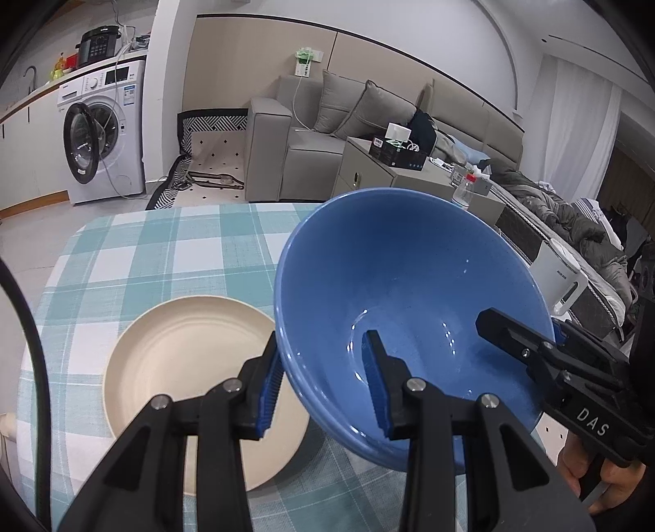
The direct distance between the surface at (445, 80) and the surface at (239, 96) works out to 1.85 m.
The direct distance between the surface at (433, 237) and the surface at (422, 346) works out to 0.08 m.
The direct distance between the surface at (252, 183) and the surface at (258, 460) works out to 1.28 m.
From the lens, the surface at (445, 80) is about 1.65 m away.
